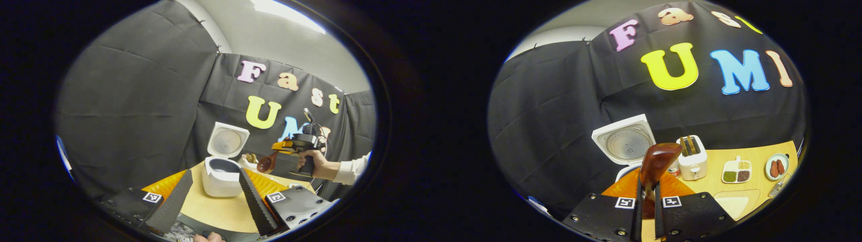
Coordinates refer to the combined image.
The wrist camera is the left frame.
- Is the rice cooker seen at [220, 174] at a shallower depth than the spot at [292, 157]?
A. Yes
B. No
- A. Yes
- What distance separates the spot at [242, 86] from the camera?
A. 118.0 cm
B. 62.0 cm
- A. 118.0 cm
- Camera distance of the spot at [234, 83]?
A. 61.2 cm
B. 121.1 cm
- B. 121.1 cm
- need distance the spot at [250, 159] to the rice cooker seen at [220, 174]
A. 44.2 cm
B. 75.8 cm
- A. 44.2 cm
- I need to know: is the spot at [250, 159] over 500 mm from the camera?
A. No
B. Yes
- B. Yes
